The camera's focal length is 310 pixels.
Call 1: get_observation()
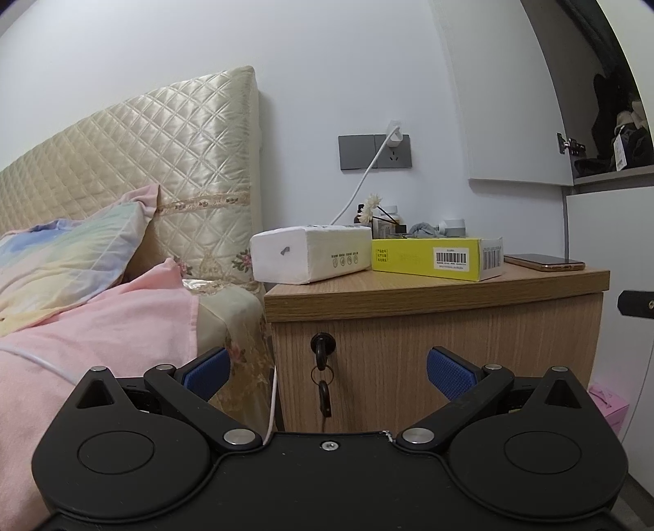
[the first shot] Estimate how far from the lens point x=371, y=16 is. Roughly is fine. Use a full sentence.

From where the picture was taken, point x=371, y=16 is about 628 millimeters away.

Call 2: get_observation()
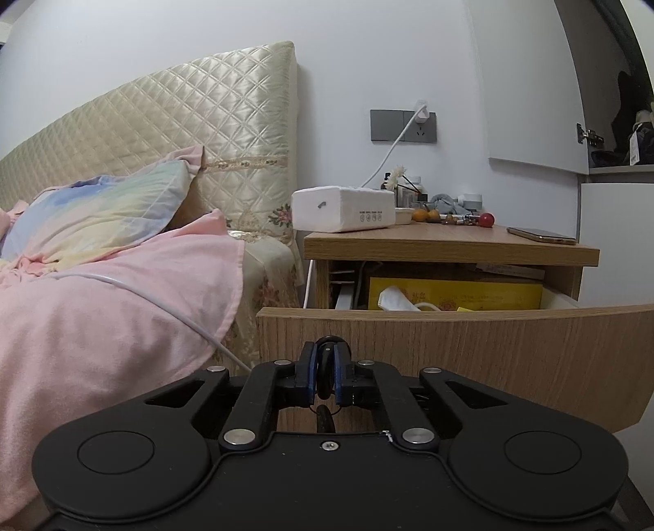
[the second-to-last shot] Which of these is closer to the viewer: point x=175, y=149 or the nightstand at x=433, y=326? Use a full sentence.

Between point x=175, y=149 and the nightstand at x=433, y=326, the one more in the foreground is the nightstand at x=433, y=326.

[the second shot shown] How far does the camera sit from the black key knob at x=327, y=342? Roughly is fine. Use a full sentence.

The black key knob at x=327, y=342 sits 137 millimeters from the camera.

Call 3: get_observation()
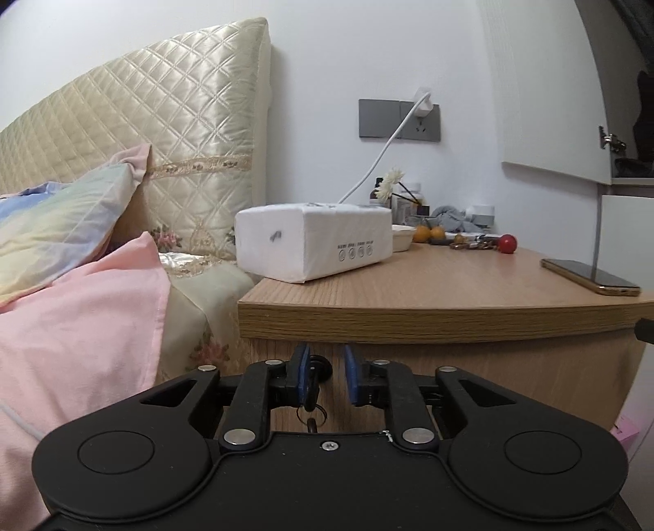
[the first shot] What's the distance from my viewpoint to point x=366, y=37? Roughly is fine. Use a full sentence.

The distance from the camera to point x=366, y=37 is 640 millimeters.

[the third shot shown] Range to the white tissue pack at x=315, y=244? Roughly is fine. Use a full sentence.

The white tissue pack at x=315, y=244 lies at roughly 226 millimeters from the camera.

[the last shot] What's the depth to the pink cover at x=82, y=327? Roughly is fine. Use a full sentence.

Looking through the camera, the pink cover at x=82, y=327 is about 179 millimeters away.

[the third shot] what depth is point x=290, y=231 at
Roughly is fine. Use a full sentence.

The distance from the camera to point x=290, y=231 is 224 millimeters.

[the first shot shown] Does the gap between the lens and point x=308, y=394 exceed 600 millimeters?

No

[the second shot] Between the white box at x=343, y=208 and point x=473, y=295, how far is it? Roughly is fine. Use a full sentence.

Measured point to point, point x=473, y=295 and the white box at x=343, y=208 are 210 millimeters apart.

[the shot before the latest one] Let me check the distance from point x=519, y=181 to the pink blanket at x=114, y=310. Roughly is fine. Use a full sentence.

Between point x=519, y=181 and the pink blanket at x=114, y=310, the distance is 903 millimeters.

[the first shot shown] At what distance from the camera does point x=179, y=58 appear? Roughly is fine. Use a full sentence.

Measured from the camera, point x=179, y=58 is 641 millimeters away.

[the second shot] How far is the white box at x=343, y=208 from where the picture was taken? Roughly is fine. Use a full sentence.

The z-distance from the camera to the white box at x=343, y=208 is 370 millimeters.

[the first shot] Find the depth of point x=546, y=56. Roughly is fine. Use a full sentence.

The camera sees point x=546, y=56 at a depth of 588 millimeters.

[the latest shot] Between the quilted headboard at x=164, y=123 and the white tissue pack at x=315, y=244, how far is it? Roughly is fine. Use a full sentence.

The actual distance between the white tissue pack at x=315, y=244 and the quilted headboard at x=164, y=123 is close to 468 millimeters.

